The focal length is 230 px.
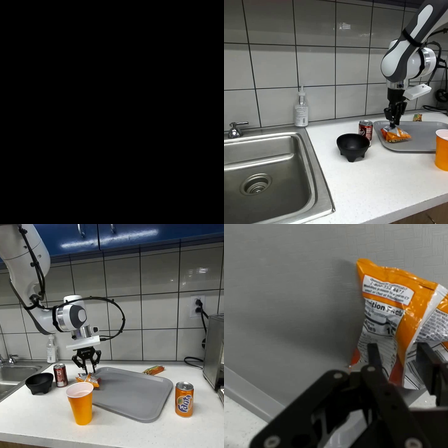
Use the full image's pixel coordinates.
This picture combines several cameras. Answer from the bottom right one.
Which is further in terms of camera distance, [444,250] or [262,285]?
[262,285]

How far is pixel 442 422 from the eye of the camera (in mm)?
83

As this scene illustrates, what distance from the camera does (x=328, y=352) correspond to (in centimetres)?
24.8

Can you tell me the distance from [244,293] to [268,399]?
0.417 feet

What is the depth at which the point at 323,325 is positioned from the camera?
0.780 feet

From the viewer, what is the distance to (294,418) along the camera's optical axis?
0.298ft

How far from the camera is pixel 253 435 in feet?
1.032

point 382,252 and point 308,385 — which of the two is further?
point 308,385

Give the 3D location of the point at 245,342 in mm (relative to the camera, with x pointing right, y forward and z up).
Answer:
(-99, 262, -7)

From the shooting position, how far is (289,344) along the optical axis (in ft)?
0.828

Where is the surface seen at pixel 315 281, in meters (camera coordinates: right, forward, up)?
(-0.019, 0.223, 0.053)

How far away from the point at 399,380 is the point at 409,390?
0.168 ft

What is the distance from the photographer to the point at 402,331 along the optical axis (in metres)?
0.165

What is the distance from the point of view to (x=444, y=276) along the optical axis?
0.652 feet

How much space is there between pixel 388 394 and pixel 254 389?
0.224m

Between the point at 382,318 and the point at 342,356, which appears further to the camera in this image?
the point at 342,356

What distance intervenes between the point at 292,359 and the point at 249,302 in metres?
0.074
